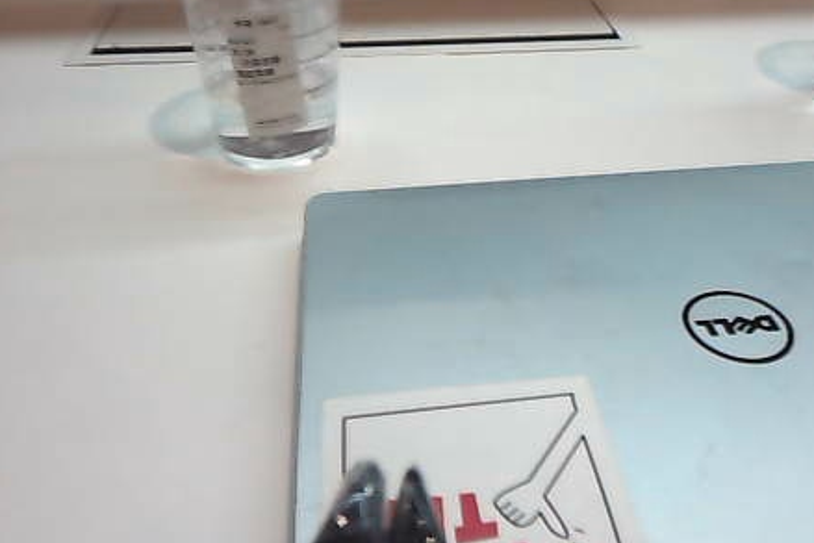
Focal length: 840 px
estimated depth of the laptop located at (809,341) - 31.6cm
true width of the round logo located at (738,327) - 4.0cm
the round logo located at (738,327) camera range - 32.2cm
